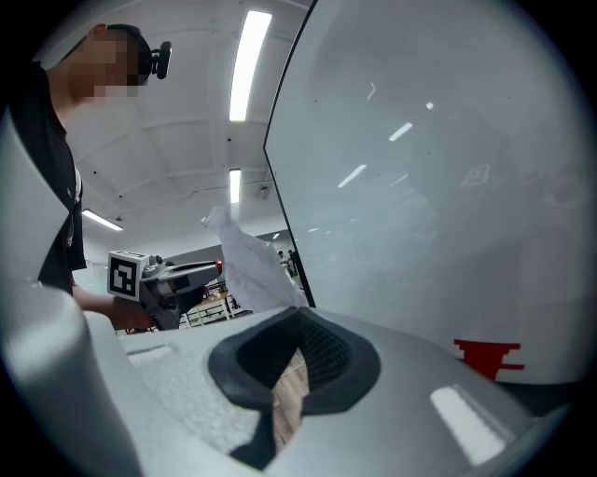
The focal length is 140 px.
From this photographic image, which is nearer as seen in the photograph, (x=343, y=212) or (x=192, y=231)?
(x=343, y=212)

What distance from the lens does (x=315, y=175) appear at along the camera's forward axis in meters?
0.36

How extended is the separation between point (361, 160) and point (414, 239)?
0.16 meters

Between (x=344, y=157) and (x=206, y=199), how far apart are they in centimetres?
468.7

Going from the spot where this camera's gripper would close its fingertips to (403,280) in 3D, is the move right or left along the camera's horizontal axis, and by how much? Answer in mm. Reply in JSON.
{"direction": "right", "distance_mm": 186}

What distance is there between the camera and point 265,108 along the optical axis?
2.00 meters

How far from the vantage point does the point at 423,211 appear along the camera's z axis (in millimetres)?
153

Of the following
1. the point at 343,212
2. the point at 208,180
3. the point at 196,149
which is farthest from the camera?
the point at 208,180

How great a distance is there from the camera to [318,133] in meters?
0.30

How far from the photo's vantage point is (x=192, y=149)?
7.211ft

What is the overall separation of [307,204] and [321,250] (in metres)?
0.15

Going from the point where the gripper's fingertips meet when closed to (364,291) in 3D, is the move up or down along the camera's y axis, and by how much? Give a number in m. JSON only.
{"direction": "down", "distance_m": 0.072}

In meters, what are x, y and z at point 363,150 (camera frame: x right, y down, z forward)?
(0.113, -0.153, 0.211)

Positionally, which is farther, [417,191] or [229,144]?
[229,144]

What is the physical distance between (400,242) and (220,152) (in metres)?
3.60

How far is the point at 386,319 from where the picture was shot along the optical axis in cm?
24.7

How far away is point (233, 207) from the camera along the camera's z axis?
4.25 metres

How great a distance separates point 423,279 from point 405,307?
0.239 ft

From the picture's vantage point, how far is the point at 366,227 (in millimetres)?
255

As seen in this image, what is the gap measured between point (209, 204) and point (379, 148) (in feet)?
15.65

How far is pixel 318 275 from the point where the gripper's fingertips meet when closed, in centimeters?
39.2

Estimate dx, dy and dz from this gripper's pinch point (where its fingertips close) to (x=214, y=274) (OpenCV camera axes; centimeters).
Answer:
(-13.3, 0.8, 10.0)

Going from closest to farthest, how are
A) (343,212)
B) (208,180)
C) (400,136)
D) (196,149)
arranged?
(400,136) < (343,212) < (196,149) < (208,180)

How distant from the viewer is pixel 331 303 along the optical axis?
1.466ft

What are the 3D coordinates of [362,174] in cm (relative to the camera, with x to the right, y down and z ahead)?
(11.5, -11.4, 23.0)

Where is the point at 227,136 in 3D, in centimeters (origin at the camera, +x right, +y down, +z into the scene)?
(-145.2, -204.0, 228.9)

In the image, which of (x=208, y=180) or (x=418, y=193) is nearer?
(x=418, y=193)
